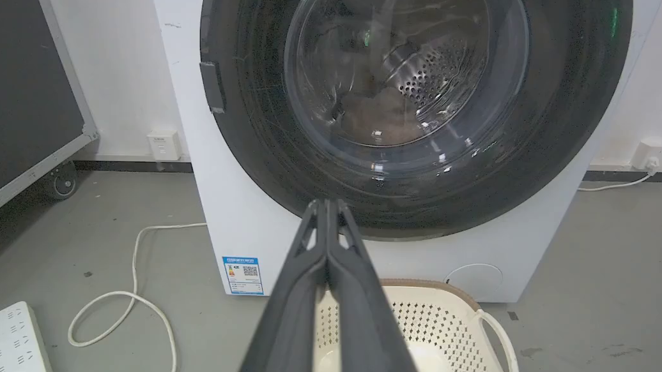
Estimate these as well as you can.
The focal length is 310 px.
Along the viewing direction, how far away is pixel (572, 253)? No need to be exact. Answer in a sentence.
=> Pixel (572, 253) is at a depth of 0.80 m.
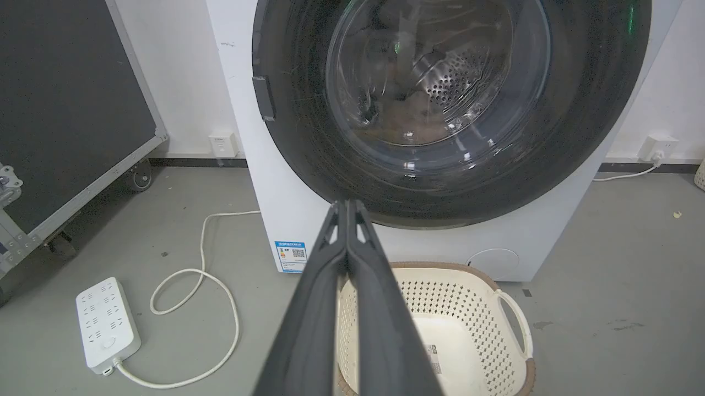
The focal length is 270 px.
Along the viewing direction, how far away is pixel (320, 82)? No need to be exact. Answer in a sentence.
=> Pixel (320, 82) is at a depth of 0.40 m.
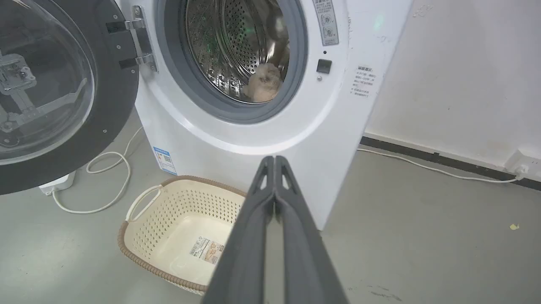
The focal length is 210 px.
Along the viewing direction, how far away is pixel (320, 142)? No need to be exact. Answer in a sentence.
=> Pixel (320, 142) is at a depth of 0.43 m.
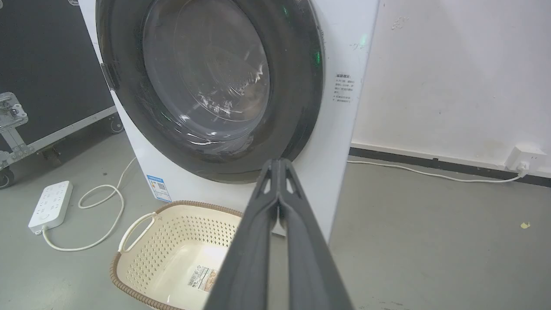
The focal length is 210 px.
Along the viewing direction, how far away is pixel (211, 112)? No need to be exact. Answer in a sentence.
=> Pixel (211, 112) is at a depth of 0.53 m.
